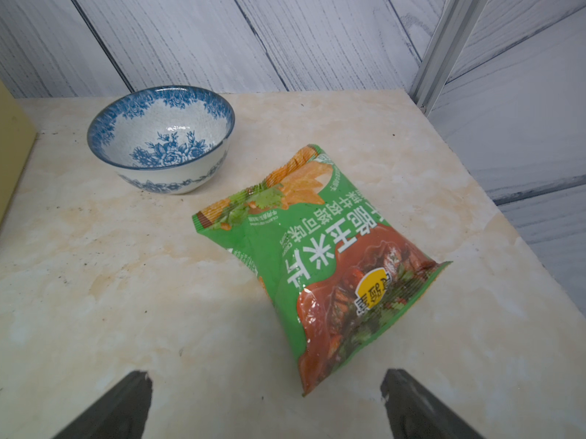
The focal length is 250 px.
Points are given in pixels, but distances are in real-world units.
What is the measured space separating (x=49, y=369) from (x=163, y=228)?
0.360 ft

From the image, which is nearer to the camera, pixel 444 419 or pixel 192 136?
pixel 444 419

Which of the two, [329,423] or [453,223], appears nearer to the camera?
[329,423]

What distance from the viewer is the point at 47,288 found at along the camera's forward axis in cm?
15.9

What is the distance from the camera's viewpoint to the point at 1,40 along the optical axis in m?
0.276

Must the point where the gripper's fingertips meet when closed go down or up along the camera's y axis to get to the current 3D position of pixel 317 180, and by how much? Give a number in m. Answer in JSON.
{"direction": "up", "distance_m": 0.079}

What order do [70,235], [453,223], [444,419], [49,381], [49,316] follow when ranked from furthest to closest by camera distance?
1. [453,223]
2. [70,235]
3. [49,316]
4. [49,381]
5. [444,419]

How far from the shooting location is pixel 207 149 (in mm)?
242

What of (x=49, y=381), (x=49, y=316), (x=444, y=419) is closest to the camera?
(x=444, y=419)

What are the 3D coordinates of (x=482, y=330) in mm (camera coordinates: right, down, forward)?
(128, 71, 179)

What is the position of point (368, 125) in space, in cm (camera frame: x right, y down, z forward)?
(9.3, -11.0, 32.8)

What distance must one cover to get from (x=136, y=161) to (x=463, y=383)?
0.295m

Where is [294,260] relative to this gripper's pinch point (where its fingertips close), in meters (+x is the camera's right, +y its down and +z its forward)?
(0.010, -0.034, 0.043)

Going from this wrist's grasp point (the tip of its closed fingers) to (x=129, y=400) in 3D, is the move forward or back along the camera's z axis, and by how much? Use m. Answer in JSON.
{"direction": "back", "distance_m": 0.022}

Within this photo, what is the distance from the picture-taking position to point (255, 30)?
32.2cm

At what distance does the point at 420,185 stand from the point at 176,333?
0.835 ft

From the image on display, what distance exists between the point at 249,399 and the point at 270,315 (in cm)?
4.8

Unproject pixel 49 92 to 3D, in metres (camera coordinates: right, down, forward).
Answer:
(-0.342, -0.167, 0.319)

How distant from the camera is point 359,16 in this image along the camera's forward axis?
1.099 ft

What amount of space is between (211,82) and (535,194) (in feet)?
1.345

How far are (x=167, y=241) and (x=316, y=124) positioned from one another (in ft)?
0.733

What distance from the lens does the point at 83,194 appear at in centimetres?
21.3

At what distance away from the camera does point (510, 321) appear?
0.611ft

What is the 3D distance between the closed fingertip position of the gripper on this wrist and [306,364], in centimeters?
4.1

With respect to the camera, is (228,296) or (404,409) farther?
(228,296)

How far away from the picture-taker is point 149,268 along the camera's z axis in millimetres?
177

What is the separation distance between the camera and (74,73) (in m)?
0.312
